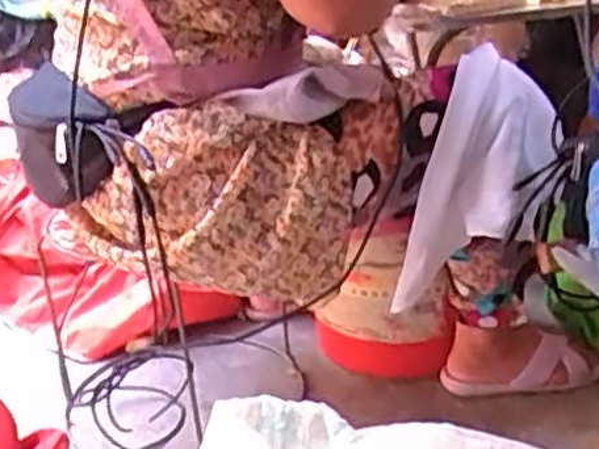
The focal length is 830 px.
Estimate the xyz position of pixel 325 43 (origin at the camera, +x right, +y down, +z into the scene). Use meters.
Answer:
(0.038, -0.270, 1.241)

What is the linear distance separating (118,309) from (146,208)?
0.560 metres

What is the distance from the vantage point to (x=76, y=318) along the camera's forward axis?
56.27 inches

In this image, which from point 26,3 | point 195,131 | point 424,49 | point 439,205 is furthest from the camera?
point 26,3

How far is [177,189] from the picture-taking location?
0.843 m

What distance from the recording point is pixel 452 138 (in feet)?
3.229

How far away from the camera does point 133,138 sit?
840 mm

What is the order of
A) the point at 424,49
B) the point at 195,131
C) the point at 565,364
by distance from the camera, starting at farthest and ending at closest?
the point at 424,49
the point at 565,364
the point at 195,131

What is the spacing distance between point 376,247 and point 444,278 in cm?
9.8

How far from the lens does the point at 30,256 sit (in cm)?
148.7

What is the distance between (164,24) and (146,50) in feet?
0.109

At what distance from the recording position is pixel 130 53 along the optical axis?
832 millimetres

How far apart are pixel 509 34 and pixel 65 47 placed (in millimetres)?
964

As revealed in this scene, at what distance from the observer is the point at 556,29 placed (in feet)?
4.943

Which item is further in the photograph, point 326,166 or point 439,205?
point 439,205

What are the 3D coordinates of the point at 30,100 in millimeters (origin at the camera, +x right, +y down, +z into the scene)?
(-304, -141, 929)

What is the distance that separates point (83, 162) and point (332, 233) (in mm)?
279

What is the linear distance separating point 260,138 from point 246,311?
52.2 cm

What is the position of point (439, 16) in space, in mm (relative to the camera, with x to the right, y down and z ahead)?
(186, -276, 1107)

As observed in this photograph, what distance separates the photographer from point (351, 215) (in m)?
0.923

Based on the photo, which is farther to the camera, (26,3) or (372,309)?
(26,3)

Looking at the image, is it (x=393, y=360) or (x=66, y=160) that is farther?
(x=393, y=360)
